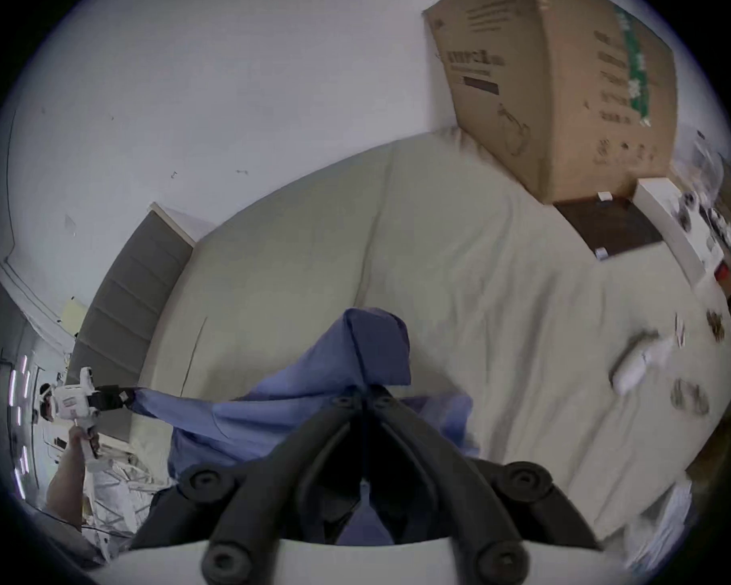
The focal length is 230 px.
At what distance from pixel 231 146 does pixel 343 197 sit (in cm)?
63.2

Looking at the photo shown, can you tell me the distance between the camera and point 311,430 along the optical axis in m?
0.070

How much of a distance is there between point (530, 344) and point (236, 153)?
3.820 feet

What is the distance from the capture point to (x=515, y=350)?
0.255 metres

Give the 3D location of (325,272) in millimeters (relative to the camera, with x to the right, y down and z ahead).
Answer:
(-85, -42, 473)

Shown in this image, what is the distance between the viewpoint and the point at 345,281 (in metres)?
0.437

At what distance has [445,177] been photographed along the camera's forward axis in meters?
0.518

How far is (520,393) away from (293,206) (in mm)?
798

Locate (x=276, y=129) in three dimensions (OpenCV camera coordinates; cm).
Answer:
(-35.8, -65.9, 72.1)

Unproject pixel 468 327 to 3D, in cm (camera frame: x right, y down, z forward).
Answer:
(14.6, 5.0, 29.9)

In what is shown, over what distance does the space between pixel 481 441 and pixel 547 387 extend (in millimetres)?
108

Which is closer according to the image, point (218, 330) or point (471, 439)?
point (471, 439)

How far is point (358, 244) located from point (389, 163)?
37.7cm

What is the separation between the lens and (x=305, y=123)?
2.348 ft

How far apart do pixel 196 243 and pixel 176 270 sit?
0.222 metres

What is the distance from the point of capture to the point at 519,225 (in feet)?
1.171

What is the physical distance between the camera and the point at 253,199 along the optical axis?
97.5cm

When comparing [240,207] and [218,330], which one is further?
[240,207]

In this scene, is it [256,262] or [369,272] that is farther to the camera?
[256,262]

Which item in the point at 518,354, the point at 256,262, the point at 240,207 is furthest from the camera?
the point at 240,207

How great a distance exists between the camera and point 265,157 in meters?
0.813

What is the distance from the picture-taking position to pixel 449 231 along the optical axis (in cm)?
41.1

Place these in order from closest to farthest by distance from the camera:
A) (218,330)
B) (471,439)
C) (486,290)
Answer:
(471,439), (486,290), (218,330)
